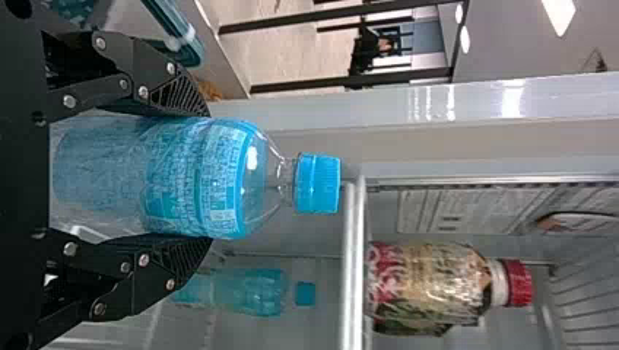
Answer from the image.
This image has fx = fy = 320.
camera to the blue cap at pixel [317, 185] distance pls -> The image puts the blue cap at pixel [317, 185] at a depth of 166 mm.
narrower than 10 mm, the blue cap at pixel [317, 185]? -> no
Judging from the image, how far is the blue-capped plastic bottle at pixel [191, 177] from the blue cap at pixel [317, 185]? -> The straight-line distance between the blue-capped plastic bottle at pixel [191, 177] and the blue cap at pixel [317, 185] is 62 mm.
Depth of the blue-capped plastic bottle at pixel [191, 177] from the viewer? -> The blue-capped plastic bottle at pixel [191, 177] appears at a camera distance of 146 mm.
